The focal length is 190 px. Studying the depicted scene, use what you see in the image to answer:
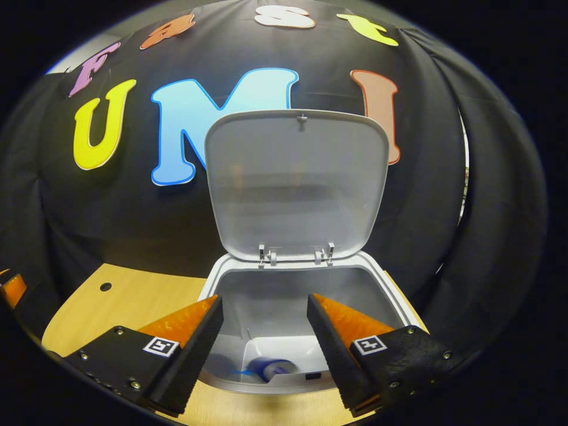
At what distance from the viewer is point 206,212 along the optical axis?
0.429 metres

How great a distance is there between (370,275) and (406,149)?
449 millimetres

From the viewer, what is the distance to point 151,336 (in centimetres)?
5.6

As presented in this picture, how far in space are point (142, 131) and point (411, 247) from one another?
89.6 centimetres

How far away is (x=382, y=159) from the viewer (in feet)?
0.591

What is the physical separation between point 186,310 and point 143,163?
446 millimetres

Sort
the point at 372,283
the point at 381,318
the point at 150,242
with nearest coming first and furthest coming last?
the point at 381,318 → the point at 372,283 → the point at 150,242

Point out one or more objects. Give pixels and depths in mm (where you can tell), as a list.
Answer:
- can (271, 368)
- bin (298, 284): 258 mm

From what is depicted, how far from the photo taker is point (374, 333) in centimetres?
7.6

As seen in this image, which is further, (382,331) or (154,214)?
(154,214)

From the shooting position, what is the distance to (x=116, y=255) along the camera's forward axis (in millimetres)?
473

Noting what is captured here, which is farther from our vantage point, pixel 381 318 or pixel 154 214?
pixel 154 214

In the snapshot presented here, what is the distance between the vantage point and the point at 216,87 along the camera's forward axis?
316 millimetres

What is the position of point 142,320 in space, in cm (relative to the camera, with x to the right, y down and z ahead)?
(-38.6, 34.7, 33.1)

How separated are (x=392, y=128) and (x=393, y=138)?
32 millimetres

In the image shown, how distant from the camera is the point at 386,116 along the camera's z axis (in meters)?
0.382

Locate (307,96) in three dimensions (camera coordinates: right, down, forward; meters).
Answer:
(0.061, -0.295, 0.346)

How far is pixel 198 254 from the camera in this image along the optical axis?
491mm
